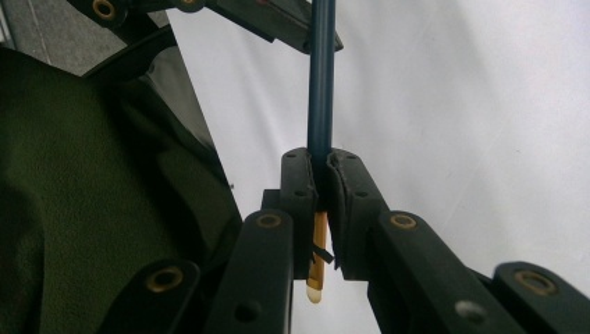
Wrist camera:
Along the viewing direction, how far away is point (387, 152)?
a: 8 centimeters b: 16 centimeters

b: 16 centimeters

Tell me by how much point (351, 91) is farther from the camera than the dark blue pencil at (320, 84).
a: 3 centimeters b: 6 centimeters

b: 6 centimeters

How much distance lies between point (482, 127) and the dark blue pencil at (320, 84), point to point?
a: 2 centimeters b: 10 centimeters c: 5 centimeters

b: 10 centimeters

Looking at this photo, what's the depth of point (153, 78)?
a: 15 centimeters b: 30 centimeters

b: 30 centimeters

